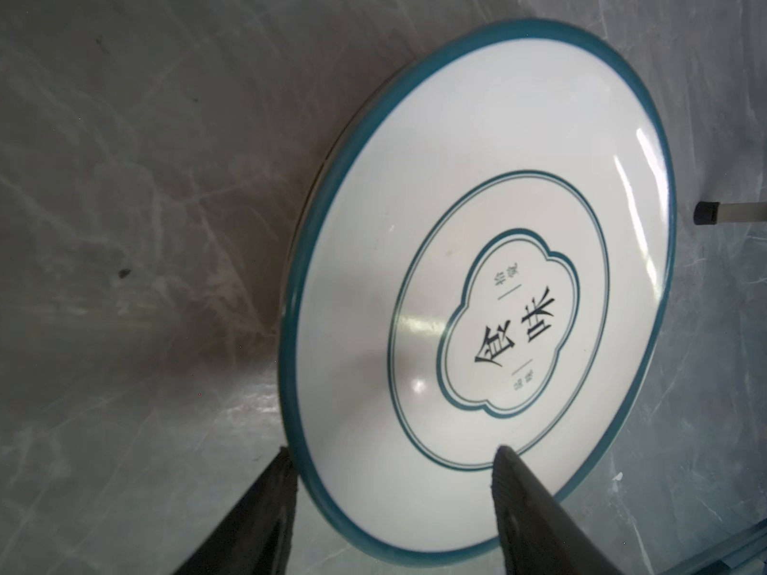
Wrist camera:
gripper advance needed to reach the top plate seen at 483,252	4.9 cm.
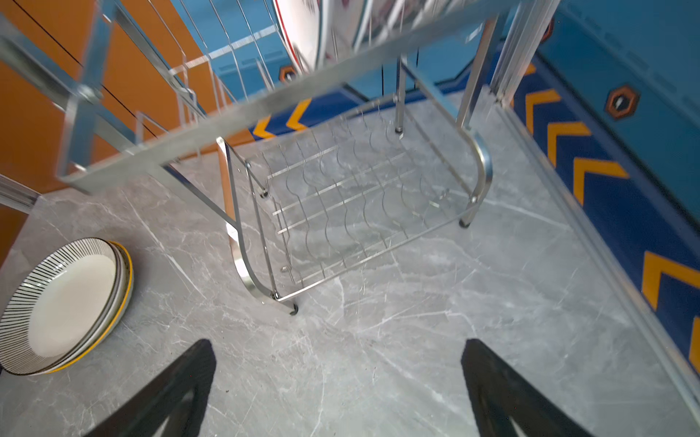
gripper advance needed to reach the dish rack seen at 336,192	38.7 cm.
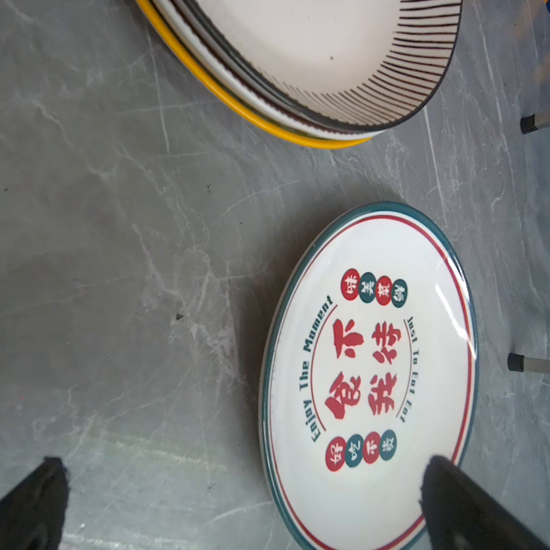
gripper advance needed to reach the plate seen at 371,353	12.1 cm.
